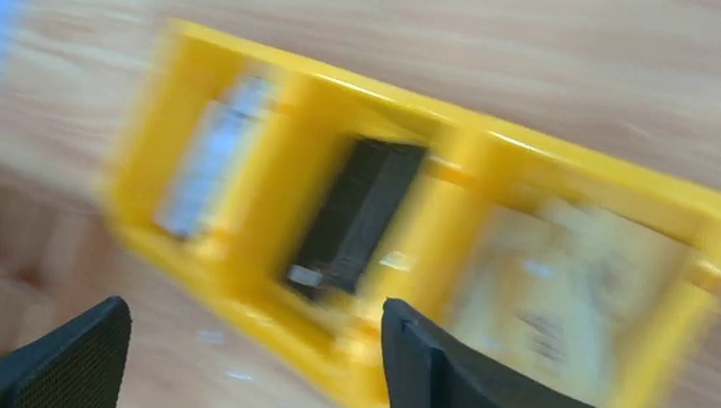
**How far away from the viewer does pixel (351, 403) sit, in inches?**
approximately 13 inches

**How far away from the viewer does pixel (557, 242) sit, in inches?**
approximately 13 inches

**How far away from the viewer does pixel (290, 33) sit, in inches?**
approximately 18 inches

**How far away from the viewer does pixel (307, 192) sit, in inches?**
approximately 15 inches

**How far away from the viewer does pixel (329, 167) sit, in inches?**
approximately 15 inches

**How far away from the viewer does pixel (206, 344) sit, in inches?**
approximately 16 inches

